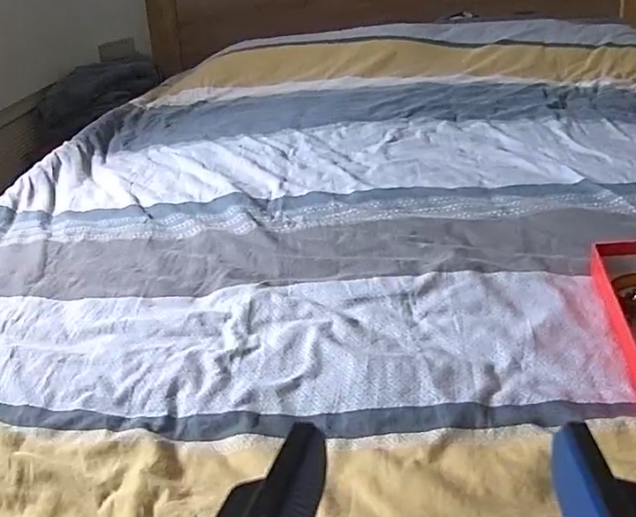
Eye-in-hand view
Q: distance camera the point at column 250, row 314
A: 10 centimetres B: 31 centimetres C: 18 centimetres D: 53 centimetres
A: D
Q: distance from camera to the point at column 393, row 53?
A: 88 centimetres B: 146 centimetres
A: B
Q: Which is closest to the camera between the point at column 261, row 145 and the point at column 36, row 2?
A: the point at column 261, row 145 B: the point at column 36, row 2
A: A
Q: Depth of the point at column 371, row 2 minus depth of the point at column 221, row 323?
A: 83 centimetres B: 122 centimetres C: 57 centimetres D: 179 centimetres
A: B
